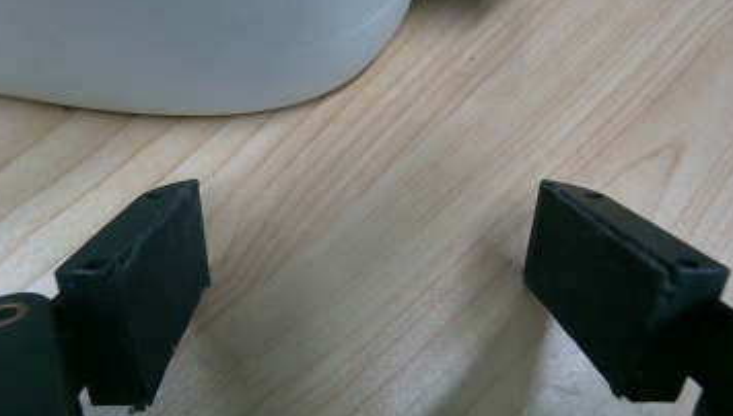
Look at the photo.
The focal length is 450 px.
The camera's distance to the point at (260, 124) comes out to 12 cm.
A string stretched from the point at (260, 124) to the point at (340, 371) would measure 7 cm.
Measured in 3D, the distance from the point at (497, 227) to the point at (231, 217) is 6 cm.
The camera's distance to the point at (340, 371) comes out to 9 cm.
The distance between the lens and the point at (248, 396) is 9 cm.
